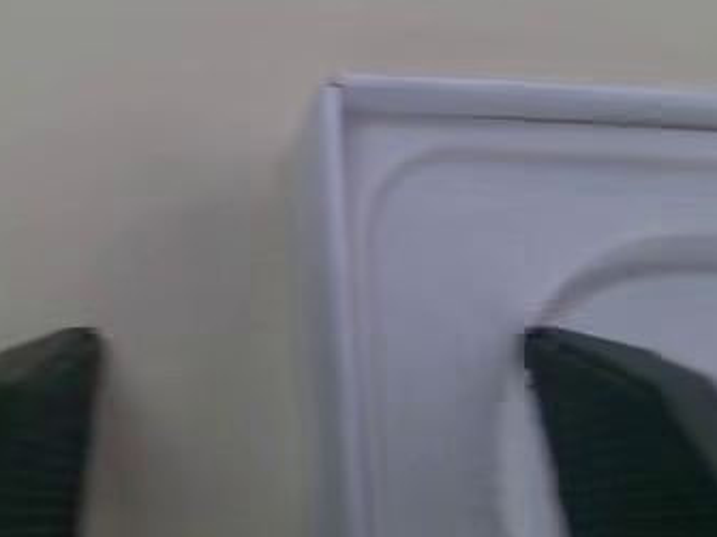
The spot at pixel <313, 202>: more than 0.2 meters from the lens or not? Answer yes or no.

No.

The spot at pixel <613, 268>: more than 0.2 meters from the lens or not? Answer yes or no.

No.

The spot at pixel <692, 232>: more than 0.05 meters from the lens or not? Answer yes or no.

Yes.

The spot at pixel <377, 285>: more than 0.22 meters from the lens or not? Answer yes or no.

No.

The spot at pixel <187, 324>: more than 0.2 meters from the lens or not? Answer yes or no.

No.

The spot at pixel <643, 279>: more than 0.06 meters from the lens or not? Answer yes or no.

Yes.

